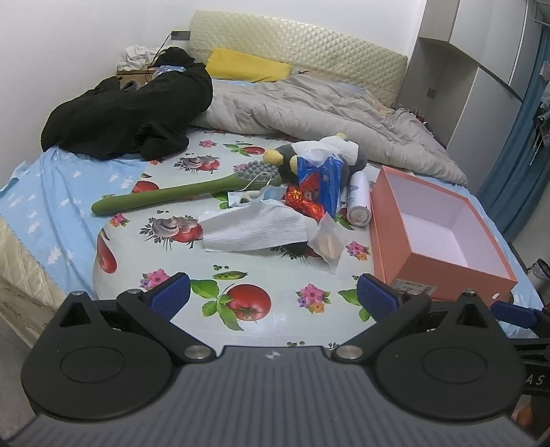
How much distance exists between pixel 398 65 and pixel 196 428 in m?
2.435

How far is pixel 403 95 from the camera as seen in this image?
1.929 m

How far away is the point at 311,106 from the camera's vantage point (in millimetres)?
1081

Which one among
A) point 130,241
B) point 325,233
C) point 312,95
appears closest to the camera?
point 130,241

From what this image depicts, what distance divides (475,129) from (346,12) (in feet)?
4.857

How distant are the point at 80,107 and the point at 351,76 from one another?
195.6 centimetres

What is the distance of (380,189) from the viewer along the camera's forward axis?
59.0 cm

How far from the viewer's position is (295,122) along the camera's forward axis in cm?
84.9

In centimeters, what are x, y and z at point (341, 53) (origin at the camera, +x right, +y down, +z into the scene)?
(54.3, -132.0, 174.1)

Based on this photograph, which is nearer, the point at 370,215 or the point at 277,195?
the point at 277,195

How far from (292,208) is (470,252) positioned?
1.676 feet

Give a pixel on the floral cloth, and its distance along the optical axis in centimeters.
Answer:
(172, 257), 41.5 centimeters

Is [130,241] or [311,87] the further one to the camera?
[311,87]

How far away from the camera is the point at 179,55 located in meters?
1.630

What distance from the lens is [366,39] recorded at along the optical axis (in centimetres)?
170.4

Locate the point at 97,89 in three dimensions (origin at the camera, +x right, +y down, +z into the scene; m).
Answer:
(-0.680, -0.484, 0.726)

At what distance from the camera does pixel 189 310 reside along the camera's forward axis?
0.344 m

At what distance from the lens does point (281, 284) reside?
419 mm
